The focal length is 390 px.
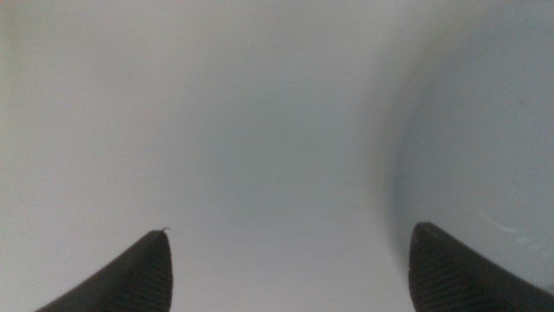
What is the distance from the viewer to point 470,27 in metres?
0.190

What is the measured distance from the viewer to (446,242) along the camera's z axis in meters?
0.101

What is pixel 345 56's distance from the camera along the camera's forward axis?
0.601ft

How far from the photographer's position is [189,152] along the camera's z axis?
0.588 feet

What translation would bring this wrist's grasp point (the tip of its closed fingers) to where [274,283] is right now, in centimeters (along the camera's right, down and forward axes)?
(-0.7, 3.6, 8.4)

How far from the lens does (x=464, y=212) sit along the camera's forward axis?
8.35 inches

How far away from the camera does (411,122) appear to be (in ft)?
0.643

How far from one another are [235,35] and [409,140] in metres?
0.099

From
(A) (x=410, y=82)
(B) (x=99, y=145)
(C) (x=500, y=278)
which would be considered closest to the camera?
(C) (x=500, y=278)

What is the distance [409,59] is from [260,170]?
0.089 metres

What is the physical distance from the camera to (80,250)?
0.179 metres

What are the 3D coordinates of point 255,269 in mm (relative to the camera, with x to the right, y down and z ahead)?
(-13, 56, 199)

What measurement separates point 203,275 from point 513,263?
174 millimetres

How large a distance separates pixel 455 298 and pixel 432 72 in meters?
0.130

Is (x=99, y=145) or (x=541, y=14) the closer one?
(x=99, y=145)

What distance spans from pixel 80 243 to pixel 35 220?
0.021 meters

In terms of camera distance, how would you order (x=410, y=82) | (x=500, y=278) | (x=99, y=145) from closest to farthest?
(x=500, y=278) < (x=99, y=145) < (x=410, y=82)

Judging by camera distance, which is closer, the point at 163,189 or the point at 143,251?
the point at 143,251

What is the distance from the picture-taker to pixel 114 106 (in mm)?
168

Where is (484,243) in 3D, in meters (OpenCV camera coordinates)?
(0.113, 0.048, 0.218)

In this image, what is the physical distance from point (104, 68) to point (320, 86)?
9.4cm

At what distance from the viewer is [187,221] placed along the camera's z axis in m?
0.187

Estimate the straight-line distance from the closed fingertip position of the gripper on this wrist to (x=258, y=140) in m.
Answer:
0.076

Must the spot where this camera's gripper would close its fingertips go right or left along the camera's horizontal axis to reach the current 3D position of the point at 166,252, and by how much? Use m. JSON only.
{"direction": "left", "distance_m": 0.037}

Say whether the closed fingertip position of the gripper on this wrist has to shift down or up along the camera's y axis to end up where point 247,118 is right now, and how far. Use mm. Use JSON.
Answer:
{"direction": "up", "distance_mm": 47}

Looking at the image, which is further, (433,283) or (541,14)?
(541,14)

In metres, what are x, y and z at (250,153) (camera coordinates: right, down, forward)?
(-0.015, -0.002, 0.185)
